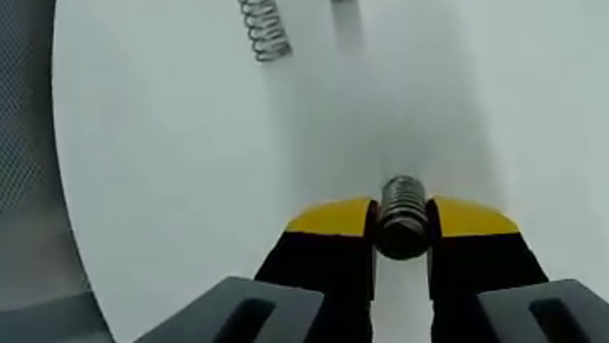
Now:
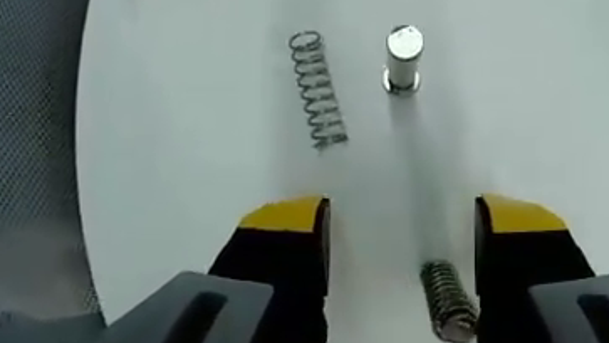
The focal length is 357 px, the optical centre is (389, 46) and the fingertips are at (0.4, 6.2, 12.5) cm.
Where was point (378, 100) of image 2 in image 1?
[320, 8]
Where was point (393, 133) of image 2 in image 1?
[337, 40]
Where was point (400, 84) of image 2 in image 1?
out of view
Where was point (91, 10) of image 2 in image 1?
out of view
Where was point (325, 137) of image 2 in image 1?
[268, 51]
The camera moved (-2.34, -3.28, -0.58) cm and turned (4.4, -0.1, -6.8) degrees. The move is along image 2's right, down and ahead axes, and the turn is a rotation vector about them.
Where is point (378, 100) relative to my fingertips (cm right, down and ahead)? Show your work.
In image 1: (320, 8)
Lens distortion: small
With the camera's turn undone = (320, 8) rotated by (-4.4, 0.1, 6.8) degrees = (324, 28)
Shift in y = 28 − 100 = -72 px
Pixels from centre = 28 − 46 = -18 px
Depth = (focal length × move down − pixels from centre × move ahead) / shift = (357 × (-3.28) − (-18) × (-0.58)) / (-72) = (-1170.96 − 10.44) / (-72) = -1181.4 / (-72) = 16.4 cm
Right of the camera = (x − centre x) × depth / focal length = (378 − 389) × 16.4 / 357 = -0.5 cm
Down from the camera = (y − centre y) × depth / focal length = (100 − 46) × 16.4 / 357 = 2.5 cm
From the fingertips = (right, down, depth) − fingertips = (-0.5, 2.5, 16.4) − (0.4, 6.2, 12.5) = (-0.9, -3.7, 3.9) cm
Would the fingertips close on that exact spot? no
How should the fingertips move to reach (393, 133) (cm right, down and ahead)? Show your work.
In image 1: (337, 40)
Lens distortion: small
With the camera's turn undone = (337, 40) rotated by (-4.4, 0.1, 6.8) degrees = (337, 61)
Shift in y = 61 − 133 = -72 px
Pixels from centre = 61 − 46 = 15 px
Depth = (focal length × move down − pixels from centre × move ahead) / shift = (357 × (-3.28) − 15 × (-0.58)) / (-72) = (-1170.96 − (-8.7)) / (-72) = -1162.26 / (-72) = 16.1 cm
Right of the camera = (x − centre x) × depth / focal length = (393 − 389) × 16.1 / 357 = 0.2 cm
Down from the camera = (y − centre y) × depth / focal length = (133 − 46) × 16.1 / 357 = 3.9 cm
From the fingertips = (right, down, depth) − fingertips = (0.2, 3.9, 16.1) − (0.4, 6.2, 12.5) = (-0.2, -2.3, 3.6) cm
Would the fingertips close on that exact spot? no
